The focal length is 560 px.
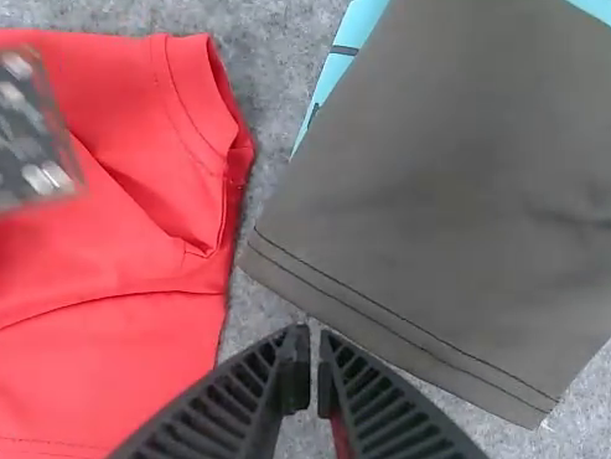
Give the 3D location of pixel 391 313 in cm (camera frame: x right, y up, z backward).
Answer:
(3.6, -3.5, -23.2)

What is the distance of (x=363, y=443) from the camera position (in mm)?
93

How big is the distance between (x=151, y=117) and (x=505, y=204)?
0.514ft

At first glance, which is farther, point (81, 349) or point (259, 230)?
point (81, 349)

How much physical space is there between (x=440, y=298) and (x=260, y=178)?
11.0 cm

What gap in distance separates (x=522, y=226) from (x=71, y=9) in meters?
0.232

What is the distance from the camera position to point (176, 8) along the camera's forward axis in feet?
0.930

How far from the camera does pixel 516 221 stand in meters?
0.235

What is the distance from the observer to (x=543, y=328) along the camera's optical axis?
0.754ft

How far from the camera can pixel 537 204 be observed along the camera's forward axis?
235mm

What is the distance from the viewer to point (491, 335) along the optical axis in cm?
22.9

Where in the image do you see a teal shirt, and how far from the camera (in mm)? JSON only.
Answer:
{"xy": [368, 27], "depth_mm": 248}

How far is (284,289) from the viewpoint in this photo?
0.792 ft

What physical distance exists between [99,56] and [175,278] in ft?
0.329

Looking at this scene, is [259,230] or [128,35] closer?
[259,230]

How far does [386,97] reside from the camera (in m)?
0.236

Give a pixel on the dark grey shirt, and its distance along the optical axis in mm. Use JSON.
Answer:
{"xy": [498, 176], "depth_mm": 236}

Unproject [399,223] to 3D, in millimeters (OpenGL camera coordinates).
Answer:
(40, 2, -236)
